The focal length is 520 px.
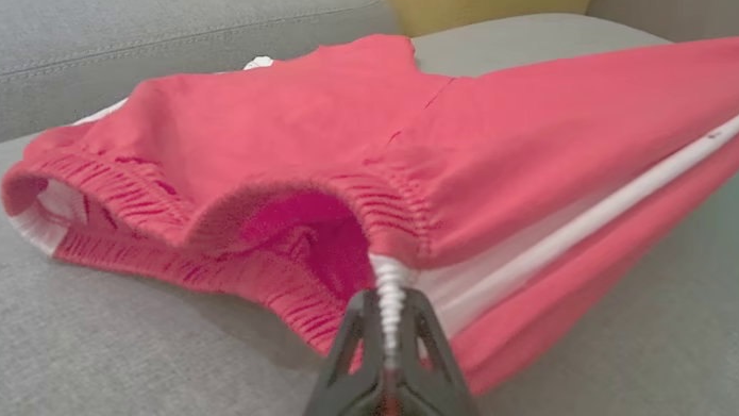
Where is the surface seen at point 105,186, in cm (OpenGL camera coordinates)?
(-8.5, 0.7, -17.1)

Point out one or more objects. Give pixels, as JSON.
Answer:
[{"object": "elastic waist", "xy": [206, 227]}]

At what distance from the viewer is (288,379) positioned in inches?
6.44

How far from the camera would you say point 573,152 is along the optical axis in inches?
6.36

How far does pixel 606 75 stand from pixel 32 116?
422 mm

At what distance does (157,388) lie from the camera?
6.17 inches

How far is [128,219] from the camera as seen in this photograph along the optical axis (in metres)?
0.162

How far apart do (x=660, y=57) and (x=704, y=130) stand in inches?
3.46

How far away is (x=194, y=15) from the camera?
514 millimetres

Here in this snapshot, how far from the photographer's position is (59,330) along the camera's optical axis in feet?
0.563

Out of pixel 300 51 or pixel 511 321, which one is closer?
pixel 511 321

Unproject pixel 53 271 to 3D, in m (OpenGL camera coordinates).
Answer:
(-0.117, -0.024, -0.193)

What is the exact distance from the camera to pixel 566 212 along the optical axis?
14.7cm

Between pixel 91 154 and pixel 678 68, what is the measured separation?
28.1 cm

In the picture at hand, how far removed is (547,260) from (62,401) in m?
0.146

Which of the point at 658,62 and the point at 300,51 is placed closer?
the point at 658,62

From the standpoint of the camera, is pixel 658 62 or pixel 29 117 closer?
pixel 658 62

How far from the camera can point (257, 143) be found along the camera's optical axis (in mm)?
250
